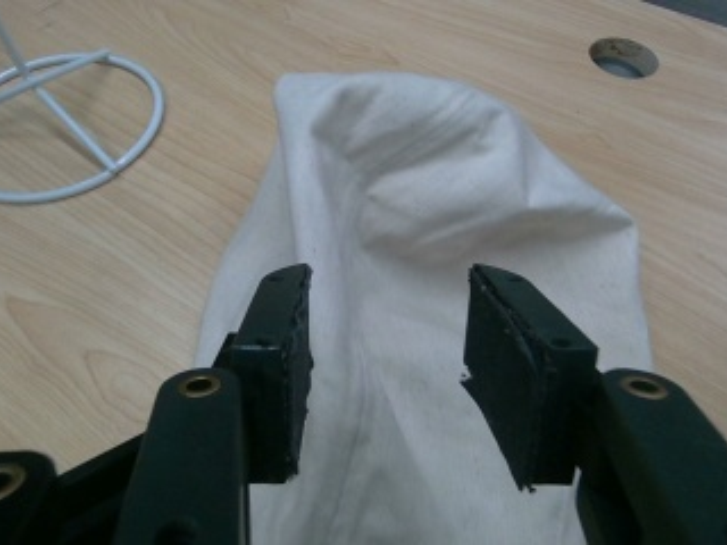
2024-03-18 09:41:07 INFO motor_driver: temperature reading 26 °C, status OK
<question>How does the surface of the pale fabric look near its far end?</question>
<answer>Wrinkled and folded</answer>
<question>how far away is the spot at pixel [678, 484] from the camera in this shot
(in m) No need to be exact.</question>
<answer>0.05 metres.</answer>
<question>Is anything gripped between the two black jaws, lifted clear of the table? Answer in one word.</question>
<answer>No</answer>
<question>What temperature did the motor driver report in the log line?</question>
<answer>26 °C</answer>
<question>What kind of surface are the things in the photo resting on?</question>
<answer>They are resting on a light tabletop with a wood-grain look.</answer>
